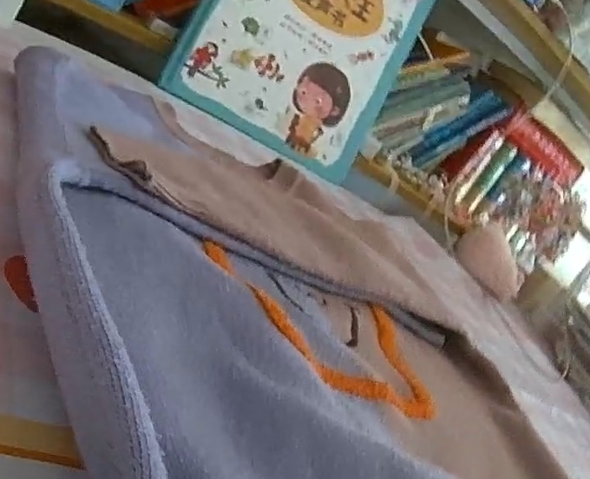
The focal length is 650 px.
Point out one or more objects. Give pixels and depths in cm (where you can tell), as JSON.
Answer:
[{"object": "crowded bookshelf", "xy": [499, 134], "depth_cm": 90.7}, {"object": "knit sweater", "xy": [282, 377]}]

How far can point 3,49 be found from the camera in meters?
0.443

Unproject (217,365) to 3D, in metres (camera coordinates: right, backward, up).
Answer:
(-0.026, -0.216, -0.043)

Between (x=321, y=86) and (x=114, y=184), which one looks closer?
(x=114, y=184)

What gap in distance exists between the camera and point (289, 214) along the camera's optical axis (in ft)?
1.436

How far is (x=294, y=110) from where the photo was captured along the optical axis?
0.693m

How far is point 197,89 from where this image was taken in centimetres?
63.3

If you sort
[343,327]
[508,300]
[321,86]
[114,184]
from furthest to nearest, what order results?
[508,300] > [321,86] > [343,327] > [114,184]

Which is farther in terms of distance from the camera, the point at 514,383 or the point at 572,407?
the point at 572,407

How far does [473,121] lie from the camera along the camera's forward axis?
0.891m

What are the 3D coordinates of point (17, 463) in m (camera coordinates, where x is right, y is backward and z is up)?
(-0.071, -0.150, -0.058)

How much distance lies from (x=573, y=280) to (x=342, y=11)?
1.990ft

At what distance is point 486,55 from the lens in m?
0.979

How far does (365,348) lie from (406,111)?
56.3 cm

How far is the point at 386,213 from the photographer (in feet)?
2.693

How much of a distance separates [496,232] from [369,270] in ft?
1.624

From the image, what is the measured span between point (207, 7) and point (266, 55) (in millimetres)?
80

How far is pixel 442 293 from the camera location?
25.17 inches
